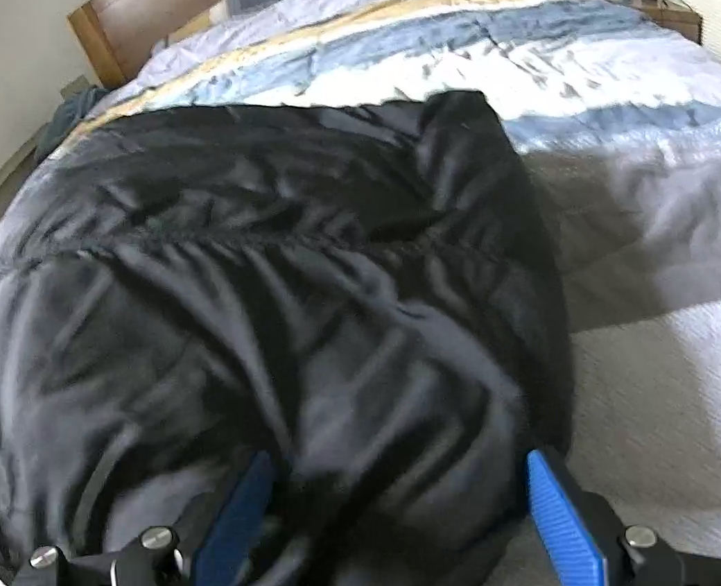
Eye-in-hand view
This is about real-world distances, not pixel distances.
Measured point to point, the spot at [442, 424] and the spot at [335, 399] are three centimetres apart.
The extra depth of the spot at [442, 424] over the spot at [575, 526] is five centimetres.
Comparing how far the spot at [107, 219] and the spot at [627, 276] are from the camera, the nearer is the spot at [107, 219].
